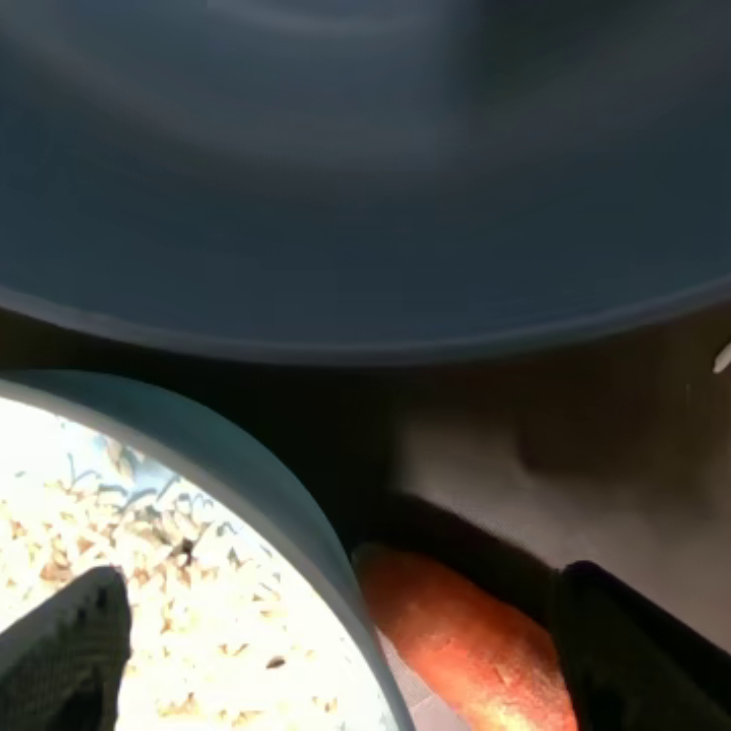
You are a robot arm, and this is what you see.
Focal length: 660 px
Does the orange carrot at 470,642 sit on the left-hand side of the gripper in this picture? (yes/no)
no
